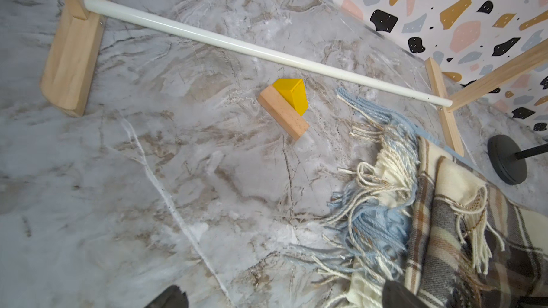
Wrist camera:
Question: Is the blue fringe seen at column 375, row 221 positioned to the left or right of the gripper in this frame?
Answer: Right

Question: Is the closest approach of the TCP's axis to the blocks seen at column 285, row 104 within 3 centimeters? Answer yes or no.
Answer: No

Question: How far must I push the gripper forward so the fingertips line up with the blue fringe seen at column 375, row 221? No need to be exact.
Answer: 14 centimeters

Question: How far does the hand need to go straight ahead to be even with the blocks seen at column 285, row 104? No need to be exact.
Answer: 22 centimeters

